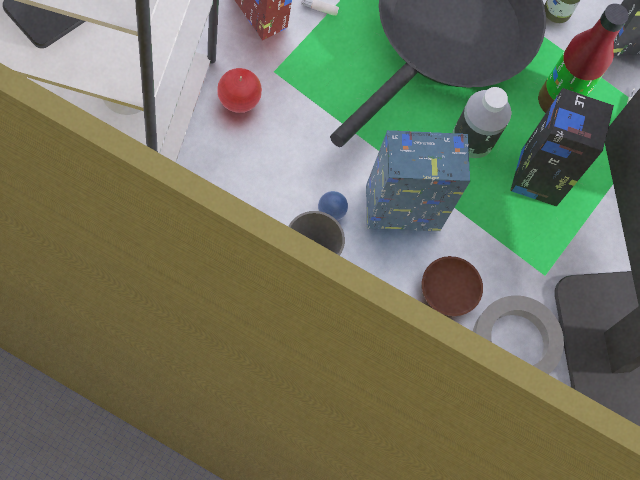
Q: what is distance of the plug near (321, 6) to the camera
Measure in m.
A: 1.59
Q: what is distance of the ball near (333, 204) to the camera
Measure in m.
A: 1.46
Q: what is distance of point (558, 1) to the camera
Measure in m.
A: 1.60
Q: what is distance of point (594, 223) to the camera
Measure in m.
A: 1.54
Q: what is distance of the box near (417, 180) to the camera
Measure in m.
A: 1.34
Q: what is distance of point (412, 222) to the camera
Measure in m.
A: 1.48
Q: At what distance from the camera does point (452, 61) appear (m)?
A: 1.60
